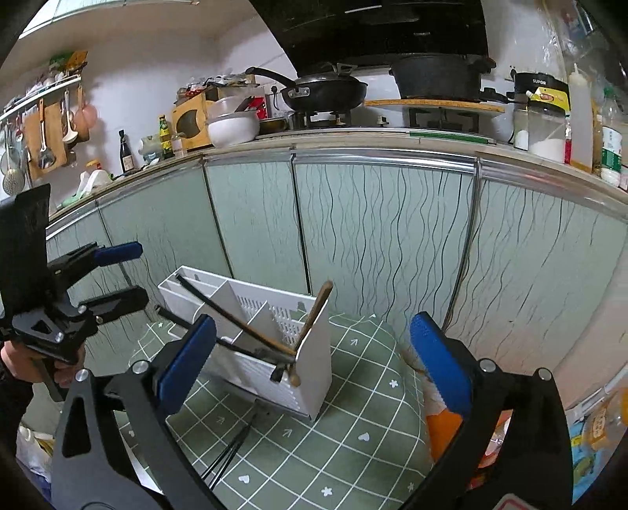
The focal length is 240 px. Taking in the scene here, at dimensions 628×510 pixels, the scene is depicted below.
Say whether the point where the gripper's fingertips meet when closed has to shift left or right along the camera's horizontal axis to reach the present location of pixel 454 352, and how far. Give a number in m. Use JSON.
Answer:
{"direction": "right", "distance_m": 0.053}

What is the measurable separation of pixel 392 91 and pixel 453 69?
0.460 metres

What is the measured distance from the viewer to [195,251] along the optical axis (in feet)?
2.995

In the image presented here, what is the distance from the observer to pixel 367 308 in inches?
27.38

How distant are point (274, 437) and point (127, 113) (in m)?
1.522

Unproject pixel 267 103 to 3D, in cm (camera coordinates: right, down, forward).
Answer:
(-25.2, -86.1, 120.0)

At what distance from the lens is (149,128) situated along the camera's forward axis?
1.014 m

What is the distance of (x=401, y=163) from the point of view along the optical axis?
449mm

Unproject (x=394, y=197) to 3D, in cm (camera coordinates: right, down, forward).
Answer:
(18.2, -11.8, 49.9)

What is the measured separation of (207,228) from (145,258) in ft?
0.968

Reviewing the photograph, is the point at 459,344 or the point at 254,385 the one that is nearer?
the point at 459,344

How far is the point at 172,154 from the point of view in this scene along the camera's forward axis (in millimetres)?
1110

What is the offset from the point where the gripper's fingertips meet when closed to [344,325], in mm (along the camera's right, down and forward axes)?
(62, 107, 323)

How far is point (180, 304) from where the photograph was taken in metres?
0.287

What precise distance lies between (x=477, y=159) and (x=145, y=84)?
1.578 meters

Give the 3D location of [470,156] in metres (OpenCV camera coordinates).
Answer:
(0.300, -0.179, 0.357)

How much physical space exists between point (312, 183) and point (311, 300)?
0.419 meters

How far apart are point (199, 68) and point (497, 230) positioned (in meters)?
1.750

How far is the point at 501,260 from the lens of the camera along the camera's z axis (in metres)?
0.389

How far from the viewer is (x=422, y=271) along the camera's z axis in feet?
1.758

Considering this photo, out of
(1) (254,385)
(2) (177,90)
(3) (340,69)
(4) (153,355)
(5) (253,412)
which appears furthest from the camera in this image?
(2) (177,90)

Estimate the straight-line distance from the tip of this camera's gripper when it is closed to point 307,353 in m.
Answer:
0.109

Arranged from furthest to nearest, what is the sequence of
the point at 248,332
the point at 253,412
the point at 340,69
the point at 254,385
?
the point at 340,69 → the point at 253,412 → the point at 254,385 → the point at 248,332

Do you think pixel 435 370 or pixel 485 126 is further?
pixel 485 126

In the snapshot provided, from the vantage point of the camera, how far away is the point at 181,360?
0.075 meters

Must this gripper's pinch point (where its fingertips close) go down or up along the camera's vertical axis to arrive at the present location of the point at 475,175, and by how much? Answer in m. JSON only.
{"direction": "up", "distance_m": 0.180}
